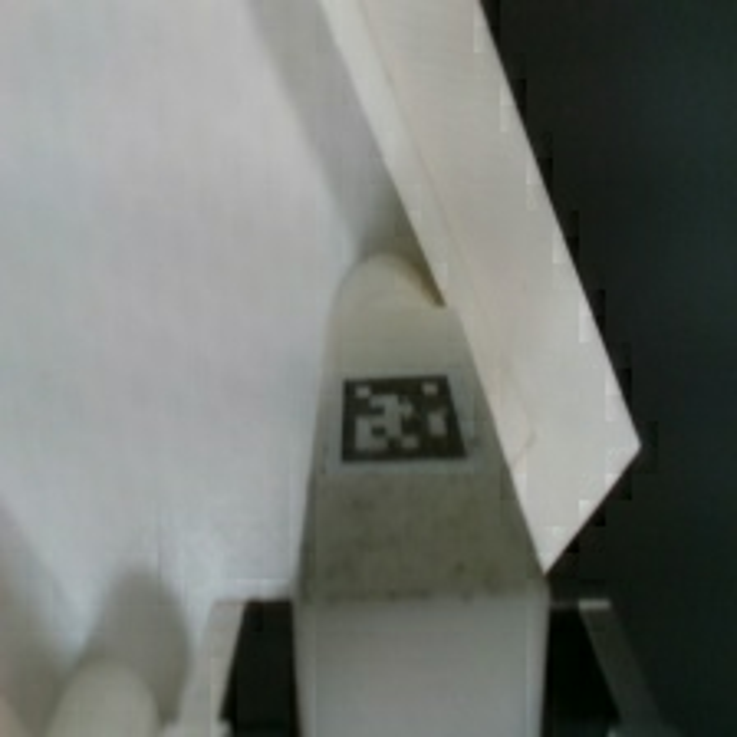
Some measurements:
1. So how far away from us is the surface at [4, 64] in this picture? Answer in metres.
Approximately 0.137 m.
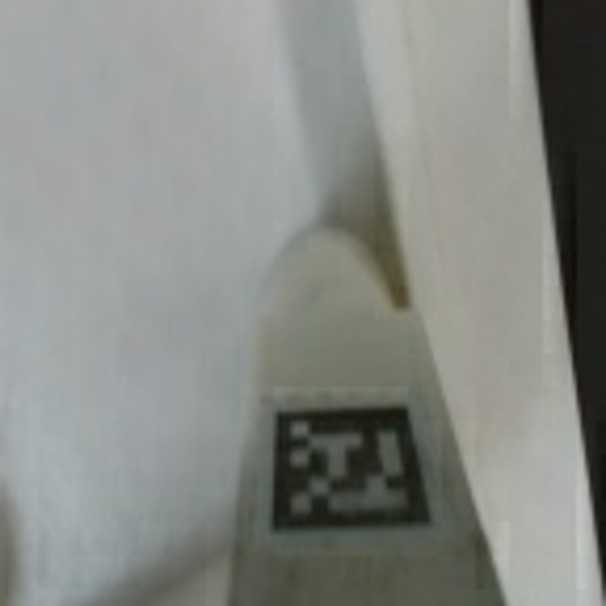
2. So how far away from us is the surface at [115, 435] in this picture? Answer in metres.
Approximately 0.160 m.
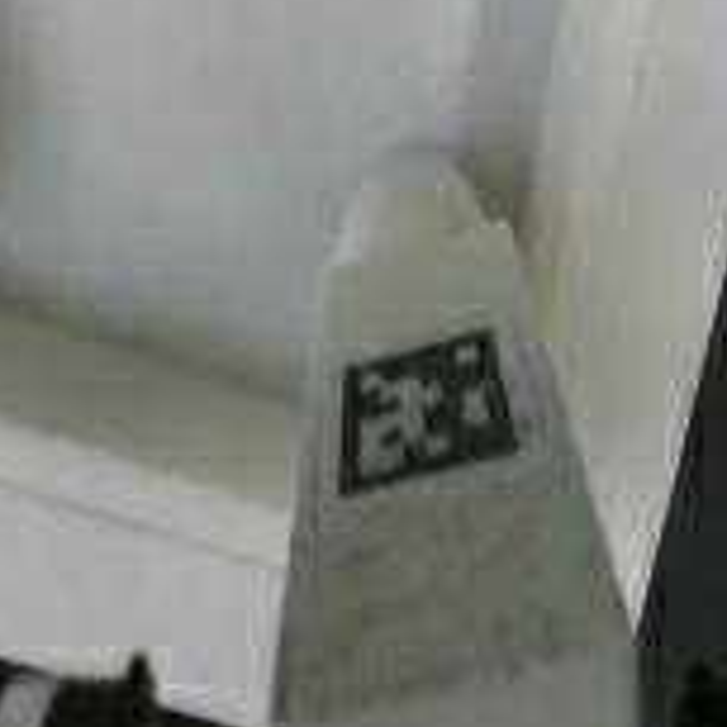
3. So how far away from us is the surface at [487, 11] in this picture? Answer in metres.
Approximately 0.144 m.
